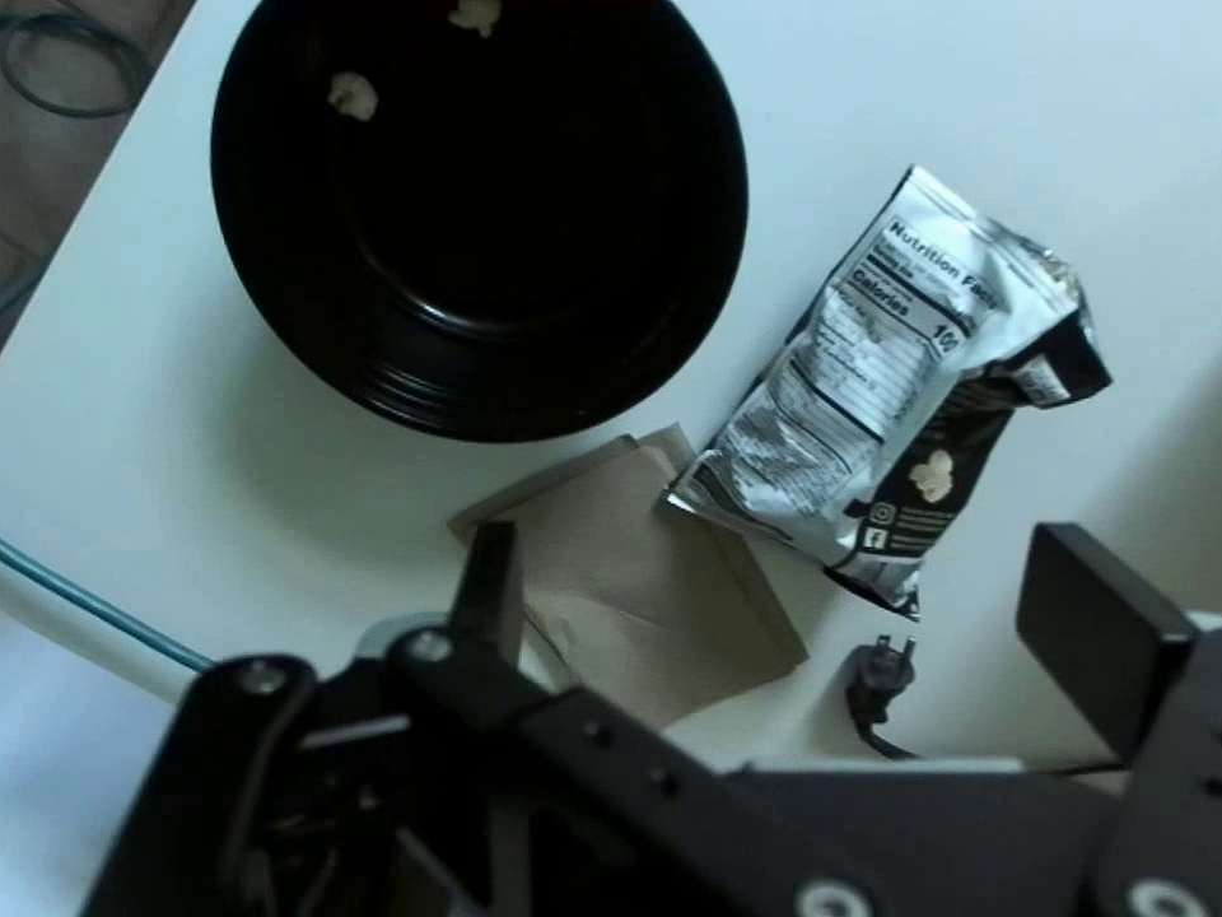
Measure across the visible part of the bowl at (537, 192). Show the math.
True size: about 17.9 cm
Opposite edges: (219, 222), (746, 222)
Size in pixels = 746 - 219 = 527 px
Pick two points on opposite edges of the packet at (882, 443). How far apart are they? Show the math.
True size: about 15.1 cm
Opposite edges: (800, 553), (1035, 242)
Size in pixels = sqrt((1035 - 800)^2 + (553 - 242)^2) = 390 px
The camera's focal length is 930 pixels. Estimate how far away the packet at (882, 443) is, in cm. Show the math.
Depth = focal length * true size / size in pixels = 930 * 15.1 / 390 = 36.0 cm
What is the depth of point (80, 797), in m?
1.01
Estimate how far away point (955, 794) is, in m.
0.09
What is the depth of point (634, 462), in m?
0.43
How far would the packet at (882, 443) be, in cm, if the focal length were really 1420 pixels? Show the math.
Depth = focal length * true size / size in pixels = 1420 * 15.1 / 390 = 55.0 cm
